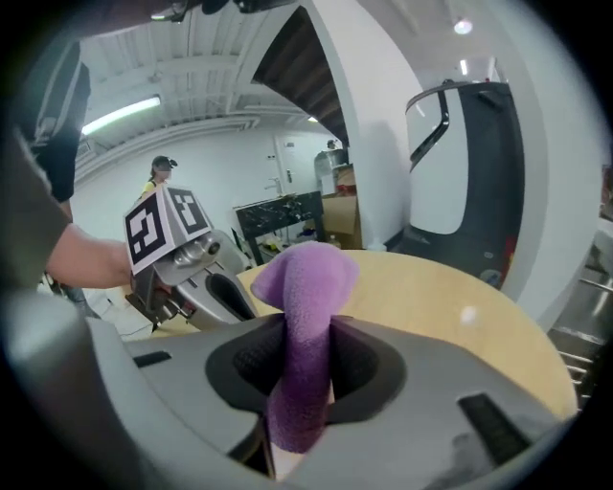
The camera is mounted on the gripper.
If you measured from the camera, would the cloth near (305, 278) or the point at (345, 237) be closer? the cloth near (305, 278)
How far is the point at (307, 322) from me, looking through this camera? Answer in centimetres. 8.4 cm
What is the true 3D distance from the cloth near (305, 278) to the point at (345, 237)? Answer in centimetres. 97.4 cm
